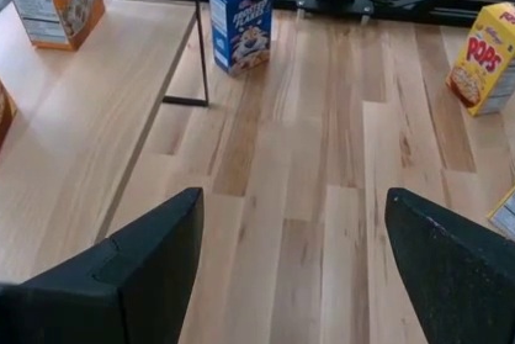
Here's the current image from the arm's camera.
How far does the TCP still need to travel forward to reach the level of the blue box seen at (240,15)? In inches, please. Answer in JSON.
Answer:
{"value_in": 17.0}
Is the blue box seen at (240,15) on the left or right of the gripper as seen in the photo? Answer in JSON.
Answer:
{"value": "left"}
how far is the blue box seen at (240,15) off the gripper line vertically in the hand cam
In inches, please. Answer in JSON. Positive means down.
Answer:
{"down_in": -1.1}
